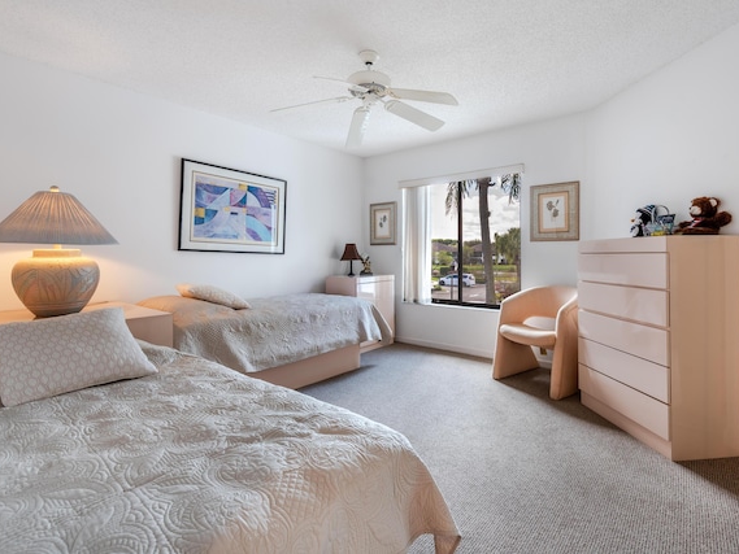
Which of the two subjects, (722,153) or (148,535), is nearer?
(148,535)

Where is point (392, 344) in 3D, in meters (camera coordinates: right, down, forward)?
(0.31, 0.88, 4.80)

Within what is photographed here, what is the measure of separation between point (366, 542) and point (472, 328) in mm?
3540

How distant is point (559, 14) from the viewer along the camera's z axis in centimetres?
204

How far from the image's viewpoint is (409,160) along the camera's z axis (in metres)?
4.72

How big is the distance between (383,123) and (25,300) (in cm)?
313

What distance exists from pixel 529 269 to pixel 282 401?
10.7 feet

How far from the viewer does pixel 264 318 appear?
297 cm

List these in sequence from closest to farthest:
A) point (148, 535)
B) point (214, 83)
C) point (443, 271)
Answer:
point (148, 535) < point (214, 83) < point (443, 271)

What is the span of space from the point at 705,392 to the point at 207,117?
14.2ft

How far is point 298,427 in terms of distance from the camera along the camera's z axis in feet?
3.65

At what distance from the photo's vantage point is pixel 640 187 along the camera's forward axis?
2857 mm

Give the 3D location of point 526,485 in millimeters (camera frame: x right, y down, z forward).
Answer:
(786, 1043, 1828)

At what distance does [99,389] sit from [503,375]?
10.1ft

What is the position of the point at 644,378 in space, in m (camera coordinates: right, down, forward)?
(1.65, 0.61, 2.17)

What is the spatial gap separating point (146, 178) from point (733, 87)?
416 centimetres

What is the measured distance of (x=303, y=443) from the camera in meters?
1.01

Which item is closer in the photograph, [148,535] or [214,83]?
[148,535]

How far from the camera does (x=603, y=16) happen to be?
2050mm

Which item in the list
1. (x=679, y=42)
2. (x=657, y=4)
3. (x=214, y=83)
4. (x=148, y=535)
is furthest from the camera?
(x=214, y=83)

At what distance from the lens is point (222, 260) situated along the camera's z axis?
146 inches

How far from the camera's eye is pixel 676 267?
79.2 inches

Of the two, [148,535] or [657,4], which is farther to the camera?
[657,4]
